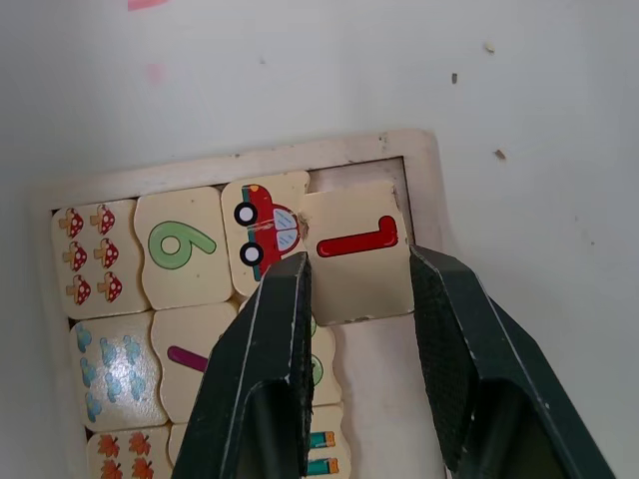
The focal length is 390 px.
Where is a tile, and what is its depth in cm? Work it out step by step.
Position in the image: (178, 224)
Endpoints: (174, 192), (190, 305)
Span in the image = sqrt((190 - 174)^2 + (305 - 192)^2) = 114 px
Actual span: about 3.5 cm
Depth = focal length * actual span / span in the image = 390 * 3.5 / 114 = 12.0 cm
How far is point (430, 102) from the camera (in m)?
0.116
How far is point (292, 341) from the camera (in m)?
0.066
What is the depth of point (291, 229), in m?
0.117
